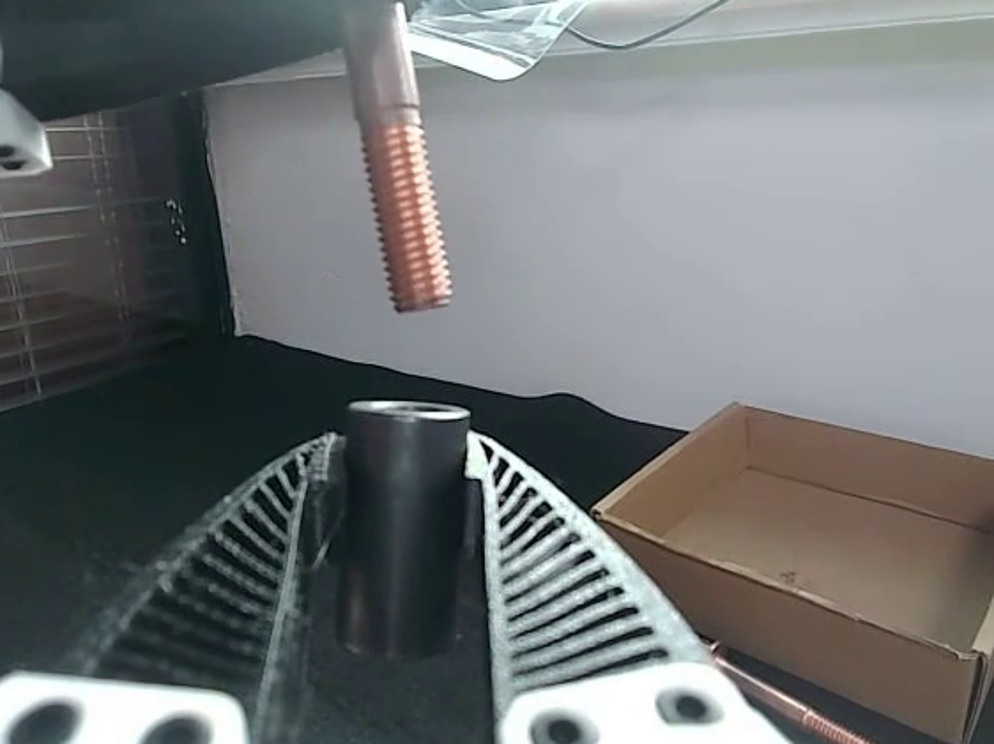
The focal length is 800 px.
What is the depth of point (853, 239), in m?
0.430
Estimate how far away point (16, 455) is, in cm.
56.4
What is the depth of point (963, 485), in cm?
38.8
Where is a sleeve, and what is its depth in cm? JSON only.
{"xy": [407, 516], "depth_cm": 12.6}
